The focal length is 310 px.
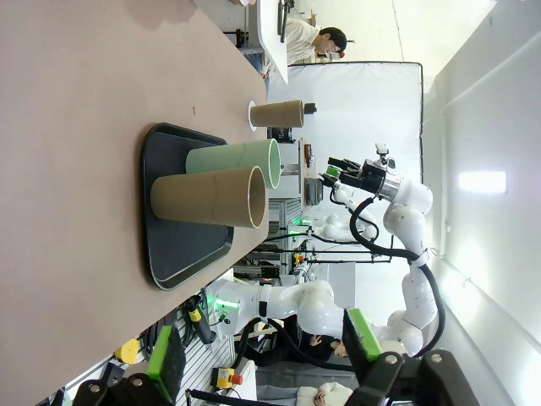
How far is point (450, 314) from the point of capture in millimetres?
3041

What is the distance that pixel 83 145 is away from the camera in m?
0.29

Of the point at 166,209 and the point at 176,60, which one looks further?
the point at 176,60

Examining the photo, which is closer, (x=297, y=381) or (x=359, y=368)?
(x=359, y=368)

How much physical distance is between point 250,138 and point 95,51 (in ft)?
2.15

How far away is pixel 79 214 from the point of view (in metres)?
0.29

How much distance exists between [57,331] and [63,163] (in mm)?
178

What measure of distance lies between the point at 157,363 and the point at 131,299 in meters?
0.33

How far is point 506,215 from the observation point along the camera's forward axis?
2.22 metres

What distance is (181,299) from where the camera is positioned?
0.52 meters

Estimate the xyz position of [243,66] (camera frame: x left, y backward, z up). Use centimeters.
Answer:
(6.5, -82.7, 41.8)

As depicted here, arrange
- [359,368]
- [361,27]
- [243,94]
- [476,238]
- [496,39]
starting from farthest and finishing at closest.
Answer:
[361,27] > [476,238] > [496,39] > [243,94] > [359,368]

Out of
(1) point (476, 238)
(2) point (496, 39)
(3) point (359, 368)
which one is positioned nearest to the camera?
(3) point (359, 368)

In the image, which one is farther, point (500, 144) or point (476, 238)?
point (476, 238)

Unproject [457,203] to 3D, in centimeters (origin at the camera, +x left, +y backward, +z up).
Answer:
(-230.1, -317.9, 7.7)

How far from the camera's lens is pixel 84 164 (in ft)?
0.98

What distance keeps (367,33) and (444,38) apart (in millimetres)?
1084

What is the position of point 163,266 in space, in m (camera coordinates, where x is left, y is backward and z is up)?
(0.160, -0.460, -0.090)

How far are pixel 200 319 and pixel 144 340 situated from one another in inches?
8.35

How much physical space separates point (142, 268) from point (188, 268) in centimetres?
13.4

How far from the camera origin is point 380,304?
2924 millimetres

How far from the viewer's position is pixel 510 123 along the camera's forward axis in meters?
2.10

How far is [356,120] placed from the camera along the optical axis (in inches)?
111.33
